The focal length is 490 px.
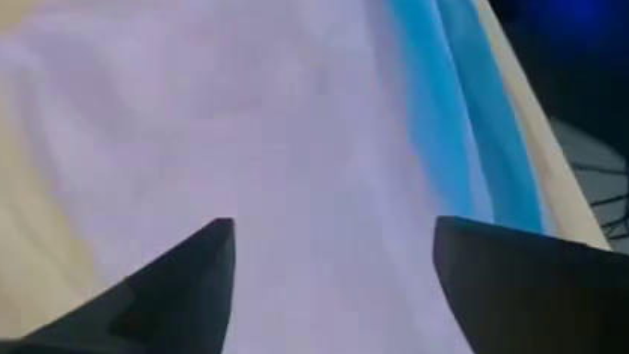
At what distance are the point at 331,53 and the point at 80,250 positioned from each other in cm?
19.4

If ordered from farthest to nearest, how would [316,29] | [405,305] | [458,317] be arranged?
[405,305]
[316,29]
[458,317]

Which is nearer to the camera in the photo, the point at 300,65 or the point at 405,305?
the point at 300,65

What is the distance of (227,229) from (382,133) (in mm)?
126

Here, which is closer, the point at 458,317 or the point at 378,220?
the point at 458,317

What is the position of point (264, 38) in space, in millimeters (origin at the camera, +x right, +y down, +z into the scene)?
(-21, -57, 196)

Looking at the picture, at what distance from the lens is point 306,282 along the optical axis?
8.99 inches

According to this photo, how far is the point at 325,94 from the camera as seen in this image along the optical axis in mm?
204

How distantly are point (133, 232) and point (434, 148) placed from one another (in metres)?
0.15

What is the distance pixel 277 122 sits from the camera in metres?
0.21

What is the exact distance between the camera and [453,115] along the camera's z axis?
0.21 metres

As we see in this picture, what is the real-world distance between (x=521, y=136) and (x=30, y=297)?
29.5cm

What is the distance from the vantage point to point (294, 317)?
0.762 feet

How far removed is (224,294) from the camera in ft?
0.31

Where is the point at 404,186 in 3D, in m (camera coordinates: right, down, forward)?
(0.039, 0.004, 0.220)

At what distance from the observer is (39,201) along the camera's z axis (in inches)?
10.89

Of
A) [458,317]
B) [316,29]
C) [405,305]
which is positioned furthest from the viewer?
[405,305]

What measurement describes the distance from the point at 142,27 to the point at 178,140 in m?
0.05

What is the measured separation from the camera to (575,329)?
0.07m

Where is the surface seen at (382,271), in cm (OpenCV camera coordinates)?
(3.1, 4.3, 22.9)

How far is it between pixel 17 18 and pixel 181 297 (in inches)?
9.58

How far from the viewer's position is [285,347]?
23.5cm
